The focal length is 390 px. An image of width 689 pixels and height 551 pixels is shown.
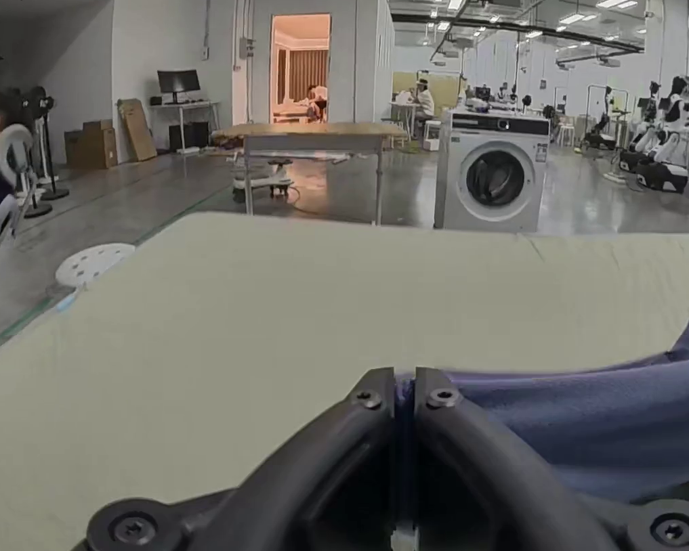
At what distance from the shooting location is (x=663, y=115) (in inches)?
139.72

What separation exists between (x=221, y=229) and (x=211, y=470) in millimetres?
718

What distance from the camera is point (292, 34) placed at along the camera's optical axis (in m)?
6.594

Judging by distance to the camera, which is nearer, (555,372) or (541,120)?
(555,372)

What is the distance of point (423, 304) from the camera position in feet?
2.214

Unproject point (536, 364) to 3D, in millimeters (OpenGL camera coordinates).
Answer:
(274, -140, -509)

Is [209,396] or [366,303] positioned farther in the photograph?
[366,303]

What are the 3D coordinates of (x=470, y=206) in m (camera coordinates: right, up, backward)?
(0.720, 0.389, -2.087)

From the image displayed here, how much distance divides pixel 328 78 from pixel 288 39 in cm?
151.2

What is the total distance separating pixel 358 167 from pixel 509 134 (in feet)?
9.910

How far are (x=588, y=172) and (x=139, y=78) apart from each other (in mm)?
6753

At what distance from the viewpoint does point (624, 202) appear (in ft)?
10.846

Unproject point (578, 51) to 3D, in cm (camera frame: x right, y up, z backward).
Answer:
(492.1, 467.5, -610.4)

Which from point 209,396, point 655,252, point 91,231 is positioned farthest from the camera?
point 91,231

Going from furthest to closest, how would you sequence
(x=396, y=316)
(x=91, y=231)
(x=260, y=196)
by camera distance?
(x=260, y=196), (x=91, y=231), (x=396, y=316)

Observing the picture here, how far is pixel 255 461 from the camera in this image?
385mm

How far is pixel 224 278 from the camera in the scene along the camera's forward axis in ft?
2.460

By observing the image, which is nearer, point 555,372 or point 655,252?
point 555,372

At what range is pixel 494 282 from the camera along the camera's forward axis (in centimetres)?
73.4

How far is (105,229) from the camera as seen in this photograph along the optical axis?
99.00 inches

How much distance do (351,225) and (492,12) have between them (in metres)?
8.371

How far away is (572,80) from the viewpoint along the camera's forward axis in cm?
640.3

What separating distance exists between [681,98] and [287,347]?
5.386m
